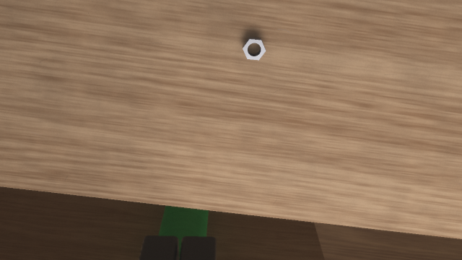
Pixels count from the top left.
- The nut — depth? Reply in plain English.
- The nut sits about 34.9 centimeters away.
- How far must the fingertips go to be at the surface at (429, 150)? Reply in plain English.
- That's about 32.7 centimeters.
- what correction lines the end effector up with the surface at (157, 27)? horizontal and vertical
Reply in plain English.
- Needs 4.0 centimeters left and 0.1 centimeters up to point at the surface at (157, 27).
- Estimate how much forward motion is left before the fingertips come level with the surface at (157, 27). Reply in plain English.
- Estimated 24.9 centimeters.
